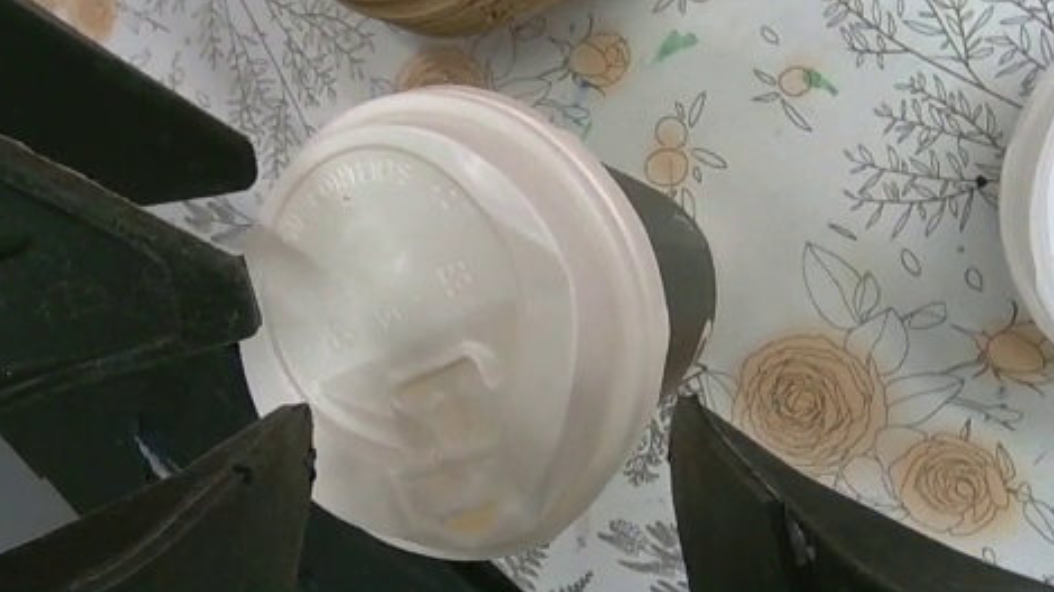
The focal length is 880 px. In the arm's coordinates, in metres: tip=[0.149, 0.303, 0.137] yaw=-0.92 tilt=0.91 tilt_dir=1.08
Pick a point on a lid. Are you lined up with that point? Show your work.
Lid: at (456, 265)
Going straight down, the gripper lands at: (506, 422)
Error right in the picture ≈ -0.009 m
Error up in the picture ≈ 0.028 m
Picture right, in the arm's axes = (cos(yaw), sin(yaw)) = (cos(-0.92), sin(-0.92)) = (0.606, -0.796)
Picture up, in the arm's axes = (-sin(yaw), cos(yaw)) = (0.796, 0.606)
Move = error right × picture right + error up × picture up = -0.009 × (0.606, -0.796) + 0.028 × (0.796, 0.606) = (0.017, 0.024) m
New position = tip + move = (0.149, 0.303) + (0.017, 0.024) = (0.166, 0.327) m
Length of the move = √(0.017² + 0.024²) = 0.029 m
Lined up (within 0.02 m)? 0.029 ≥ 0.02, so no
